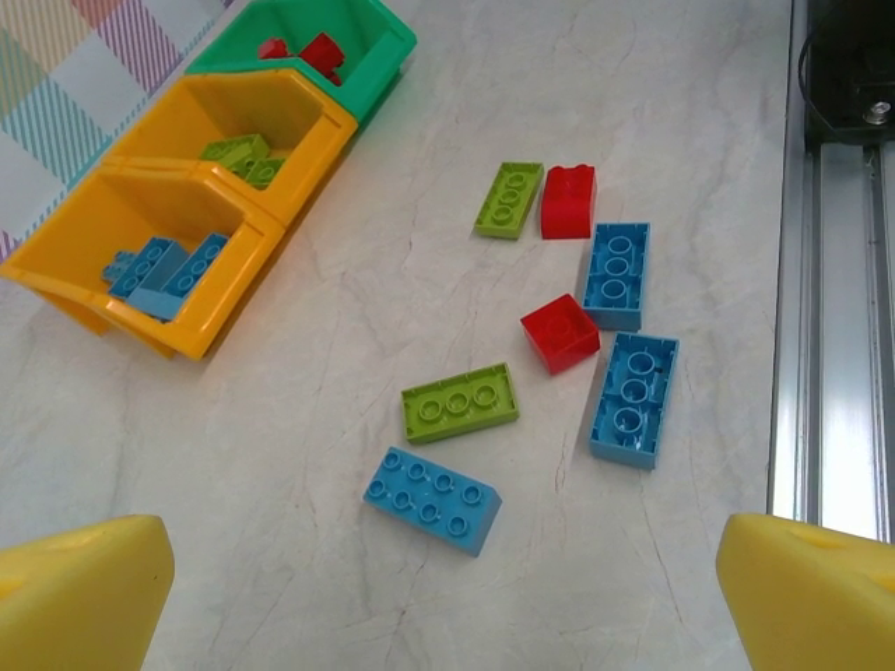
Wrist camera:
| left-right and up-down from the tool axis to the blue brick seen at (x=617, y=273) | Right 0.104 m and down 0.035 m. |
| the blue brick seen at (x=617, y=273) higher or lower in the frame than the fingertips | Higher. |
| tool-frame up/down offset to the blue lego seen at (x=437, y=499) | Down 0.119 m. |
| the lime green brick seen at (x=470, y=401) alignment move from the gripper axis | Right 0.017 m and down 0.095 m. |
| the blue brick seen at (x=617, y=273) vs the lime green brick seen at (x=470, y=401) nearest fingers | The lime green brick. |
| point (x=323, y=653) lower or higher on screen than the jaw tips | Lower. |
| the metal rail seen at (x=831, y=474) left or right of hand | Right. |
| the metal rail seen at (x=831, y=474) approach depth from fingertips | 0.124 m. |
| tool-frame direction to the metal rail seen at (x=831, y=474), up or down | Down. |
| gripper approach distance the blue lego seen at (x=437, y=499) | 0.141 m. |
